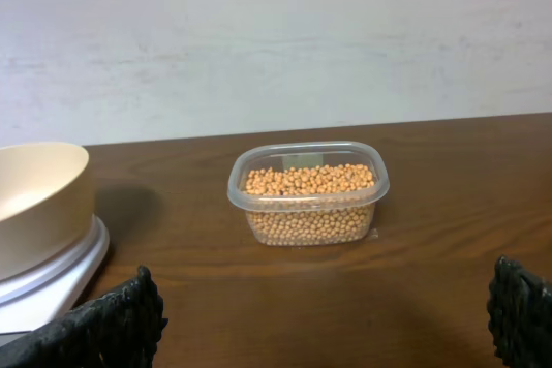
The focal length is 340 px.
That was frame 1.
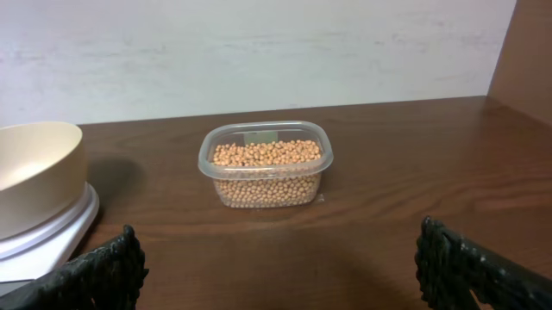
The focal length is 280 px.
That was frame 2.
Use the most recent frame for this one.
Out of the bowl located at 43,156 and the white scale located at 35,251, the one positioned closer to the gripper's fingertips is the white scale.
